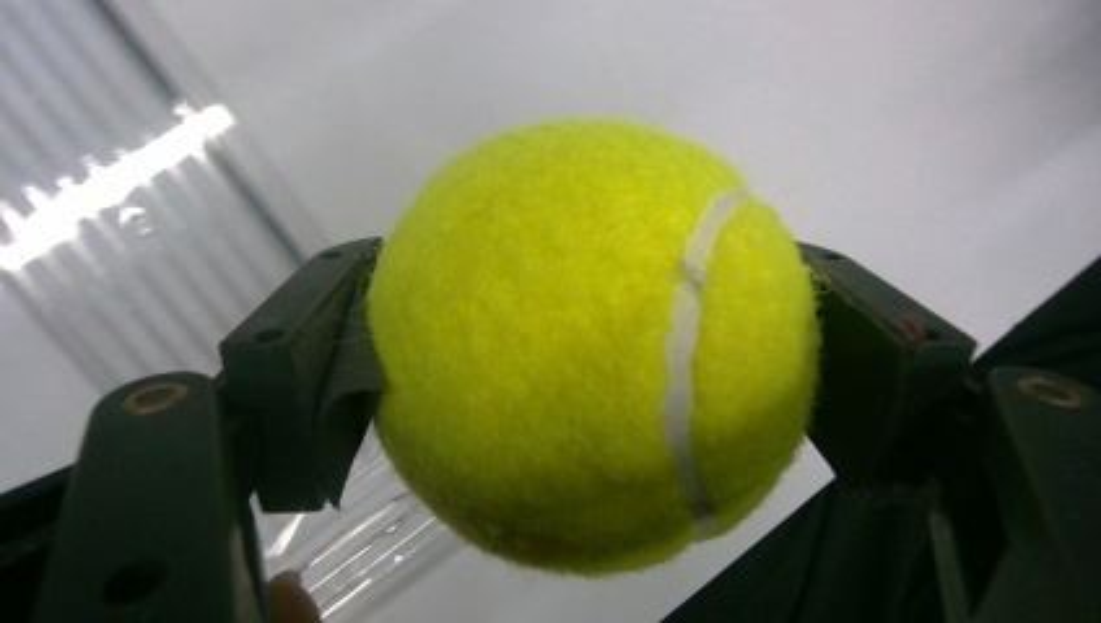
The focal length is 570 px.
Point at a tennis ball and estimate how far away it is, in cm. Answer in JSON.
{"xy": [593, 325], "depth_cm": 5.7}
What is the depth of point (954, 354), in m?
0.063
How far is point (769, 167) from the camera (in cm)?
24.1
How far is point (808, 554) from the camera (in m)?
0.257
